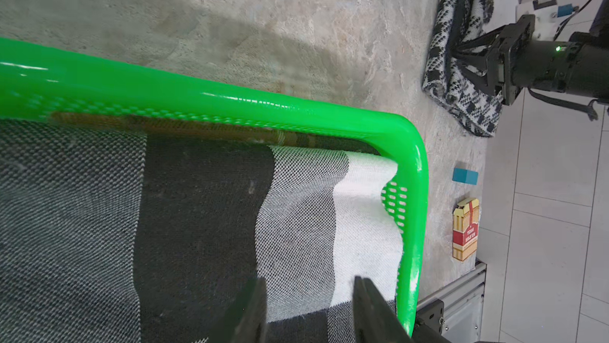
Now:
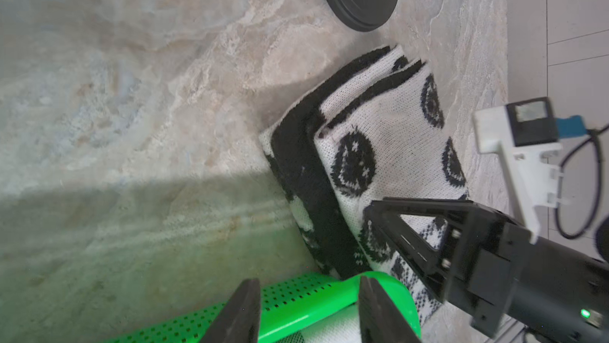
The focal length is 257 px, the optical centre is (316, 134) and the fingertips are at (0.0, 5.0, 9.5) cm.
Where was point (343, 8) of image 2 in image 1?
out of view
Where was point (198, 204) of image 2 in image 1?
[256, 58]
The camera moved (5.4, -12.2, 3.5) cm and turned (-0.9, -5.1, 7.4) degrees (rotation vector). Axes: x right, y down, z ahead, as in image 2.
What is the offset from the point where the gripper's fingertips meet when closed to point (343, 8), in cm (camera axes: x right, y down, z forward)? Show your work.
Same point in image 1: out of view, so can't triangulate
Estimated depth: about 27.6 cm
Right of the camera: about 2.9 cm
Down from the camera: about -12.7 cm
From the fingertips = (right, down, depth) - fingertips = (2.9, -12.7, 27.6) - (0.0, 5.0, 9.5) = (2.9, -17.7, 18.1) cm
Is that point where the fingertips would close? no
